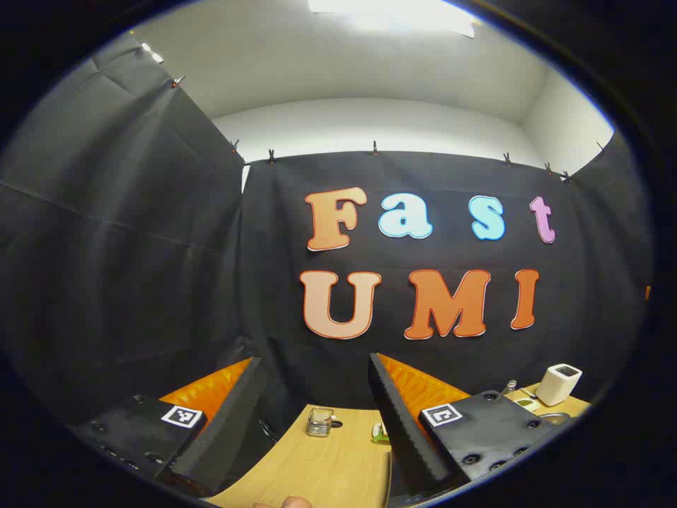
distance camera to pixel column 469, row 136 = 2000 mm.
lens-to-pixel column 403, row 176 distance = 1014 mm.
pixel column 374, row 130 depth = 2197 mm.
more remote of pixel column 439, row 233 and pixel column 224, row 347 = Pixel column 439, row 233.
